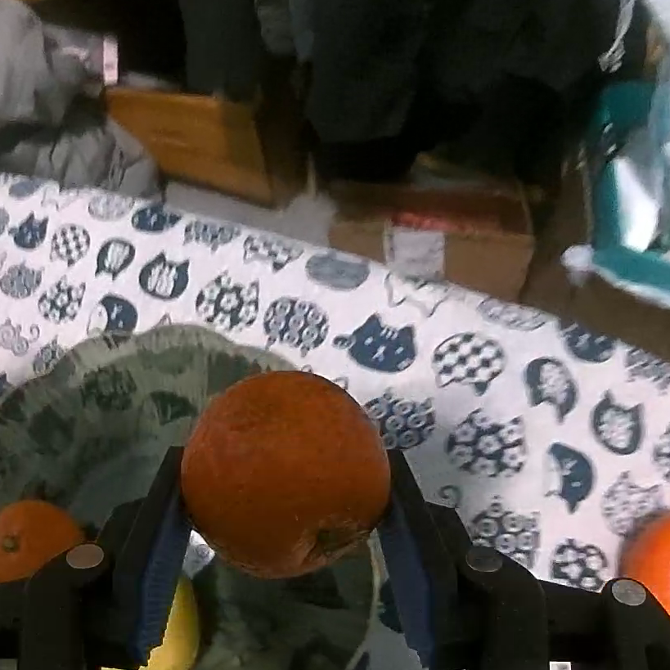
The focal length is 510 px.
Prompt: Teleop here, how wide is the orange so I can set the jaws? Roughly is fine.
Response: From the image, the width of the orange is estimated at 41 mm.

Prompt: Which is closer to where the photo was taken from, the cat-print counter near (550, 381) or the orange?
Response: In this photo, of the cat-print counter and the orange, the one closer to the camera is the orange.

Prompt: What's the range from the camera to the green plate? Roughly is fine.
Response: Looking through the camera, the green plate is about 317 mm away.

